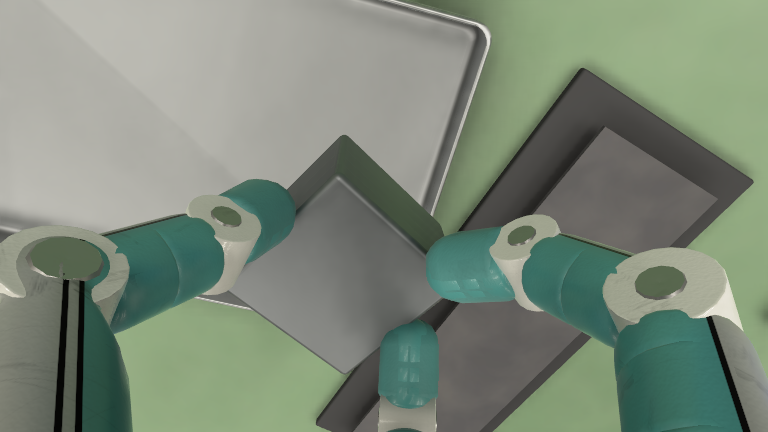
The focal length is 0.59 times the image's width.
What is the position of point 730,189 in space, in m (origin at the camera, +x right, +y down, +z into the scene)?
(0.223, -0.017, 0.295)

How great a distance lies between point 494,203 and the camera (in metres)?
0.305

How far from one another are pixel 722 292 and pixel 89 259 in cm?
9.5

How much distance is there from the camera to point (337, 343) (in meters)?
0.141

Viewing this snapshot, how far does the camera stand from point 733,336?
6.3 centimetres

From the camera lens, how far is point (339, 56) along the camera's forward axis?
0.887 feet

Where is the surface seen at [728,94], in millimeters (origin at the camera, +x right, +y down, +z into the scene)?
(207, -73, 276)

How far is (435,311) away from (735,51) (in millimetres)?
249

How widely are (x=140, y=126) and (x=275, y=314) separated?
0.219 m

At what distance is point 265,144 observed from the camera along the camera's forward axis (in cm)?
29.7

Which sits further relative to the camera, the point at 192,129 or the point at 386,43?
the point at 192,129

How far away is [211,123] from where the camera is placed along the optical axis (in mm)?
292

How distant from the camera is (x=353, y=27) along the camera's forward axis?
0.263 meters

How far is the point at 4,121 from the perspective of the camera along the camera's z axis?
29.6cm

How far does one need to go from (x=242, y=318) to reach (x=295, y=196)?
0.262 metres

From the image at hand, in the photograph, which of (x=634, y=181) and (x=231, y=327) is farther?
(x=231, y=327)

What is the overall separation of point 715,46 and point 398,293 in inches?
10.09

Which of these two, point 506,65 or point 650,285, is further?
point 506,65

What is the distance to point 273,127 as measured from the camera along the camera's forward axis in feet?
0.957

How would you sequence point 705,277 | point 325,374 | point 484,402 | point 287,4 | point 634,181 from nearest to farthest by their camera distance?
point 705,277 → point 287,4 → point 634,181 → point 484,402 → point 325,374

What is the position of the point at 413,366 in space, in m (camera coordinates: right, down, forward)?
(0.009, 0.044, 0.134)

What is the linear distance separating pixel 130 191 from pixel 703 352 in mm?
337

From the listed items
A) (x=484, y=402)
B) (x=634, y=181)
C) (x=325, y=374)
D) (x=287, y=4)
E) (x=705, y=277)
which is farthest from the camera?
(x=325, y=374)
